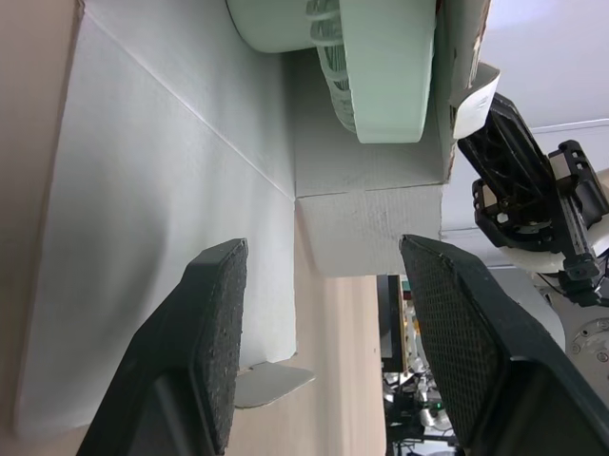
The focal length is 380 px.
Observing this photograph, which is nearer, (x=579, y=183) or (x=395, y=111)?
(x=395, y=111)

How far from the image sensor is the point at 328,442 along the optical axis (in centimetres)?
28.4

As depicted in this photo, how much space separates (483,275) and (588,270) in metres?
0.146

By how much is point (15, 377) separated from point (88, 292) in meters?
0.020

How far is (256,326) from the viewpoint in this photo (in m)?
0.174

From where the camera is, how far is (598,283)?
22.4cm

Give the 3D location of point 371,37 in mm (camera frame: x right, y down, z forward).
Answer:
(19, -54, 105)

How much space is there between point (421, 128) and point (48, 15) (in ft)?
0.394

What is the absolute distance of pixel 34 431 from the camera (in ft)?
0.224

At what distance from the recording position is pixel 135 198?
0.328 feet

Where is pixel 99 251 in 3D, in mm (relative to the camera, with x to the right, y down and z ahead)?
(-48, 5, 86)

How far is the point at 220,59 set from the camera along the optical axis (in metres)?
0.154

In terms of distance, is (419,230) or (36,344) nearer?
(36,344)

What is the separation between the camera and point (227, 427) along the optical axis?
79 mm

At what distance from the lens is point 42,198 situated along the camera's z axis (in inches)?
2.93

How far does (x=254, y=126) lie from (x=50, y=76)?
110mm

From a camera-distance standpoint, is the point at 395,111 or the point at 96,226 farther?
the point at 395,111

